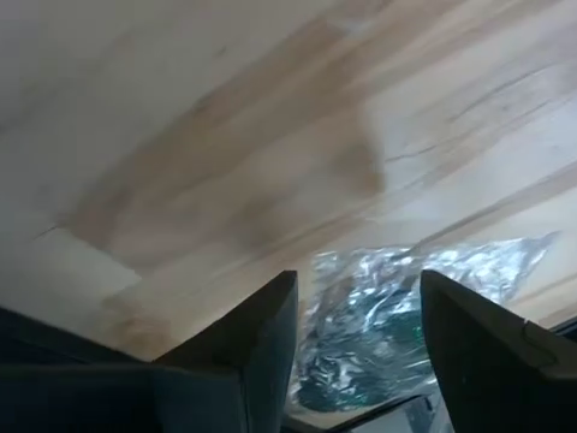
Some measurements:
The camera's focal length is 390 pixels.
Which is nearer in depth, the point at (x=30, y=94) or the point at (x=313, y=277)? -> the point at (x=30, y=94)
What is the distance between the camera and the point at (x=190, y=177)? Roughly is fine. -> 4 in
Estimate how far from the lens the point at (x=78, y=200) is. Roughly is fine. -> 3 in
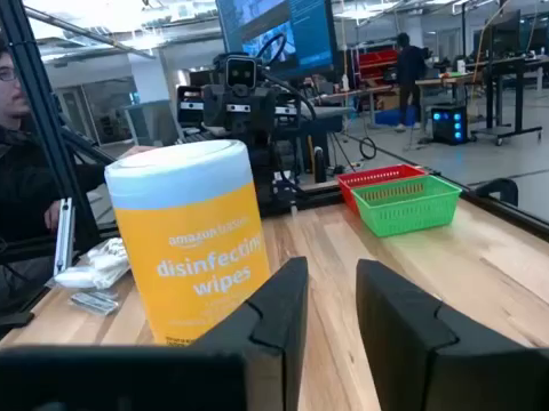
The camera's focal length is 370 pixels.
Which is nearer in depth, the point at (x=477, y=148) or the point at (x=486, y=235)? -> the point at (x=486, y=235)
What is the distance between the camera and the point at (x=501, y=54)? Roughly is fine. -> 159 in
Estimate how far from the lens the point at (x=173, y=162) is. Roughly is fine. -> 10 in
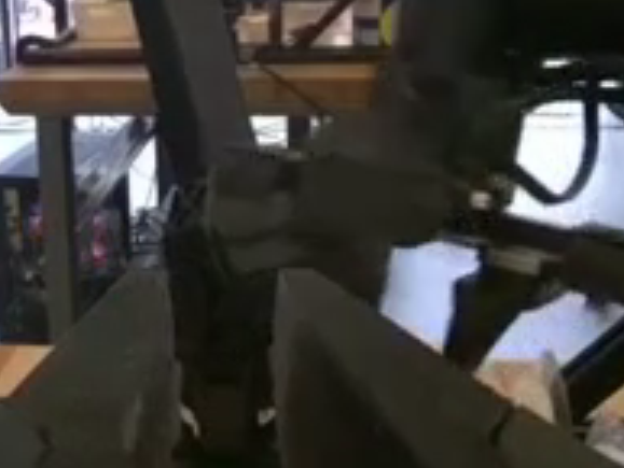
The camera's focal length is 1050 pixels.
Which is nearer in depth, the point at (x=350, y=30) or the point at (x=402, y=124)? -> the point at (x=402, y=124)
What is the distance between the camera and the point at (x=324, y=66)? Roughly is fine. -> 75 in
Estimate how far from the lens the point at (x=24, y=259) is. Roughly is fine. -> 97 in
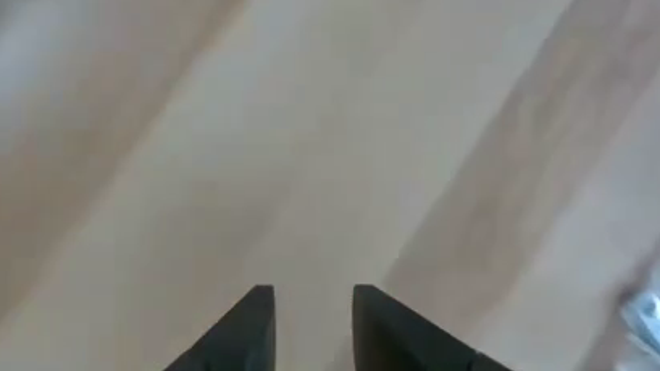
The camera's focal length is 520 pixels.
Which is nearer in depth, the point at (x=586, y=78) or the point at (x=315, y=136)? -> the point at (x=315, y=136)
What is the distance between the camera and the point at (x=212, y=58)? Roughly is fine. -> 6 in
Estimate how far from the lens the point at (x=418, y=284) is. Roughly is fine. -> 7 in
